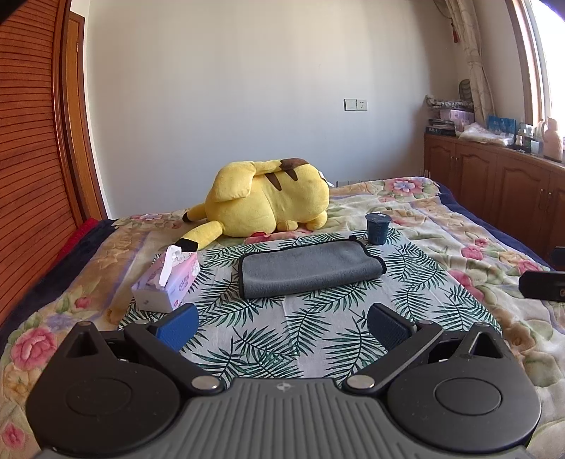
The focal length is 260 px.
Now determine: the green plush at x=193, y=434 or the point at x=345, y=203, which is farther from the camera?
Not in view.
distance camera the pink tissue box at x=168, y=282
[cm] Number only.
44.4
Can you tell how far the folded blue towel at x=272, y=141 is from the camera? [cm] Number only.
Can't see any folded blue towel.
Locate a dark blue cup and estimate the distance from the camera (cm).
x=378, y=230, 61.3 cm
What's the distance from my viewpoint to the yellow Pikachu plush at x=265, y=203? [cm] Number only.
75.7
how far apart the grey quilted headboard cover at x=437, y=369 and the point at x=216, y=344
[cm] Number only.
Can't see any grey quilted headboard cover.
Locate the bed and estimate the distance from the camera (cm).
x=459, y=233, 69.0 cm
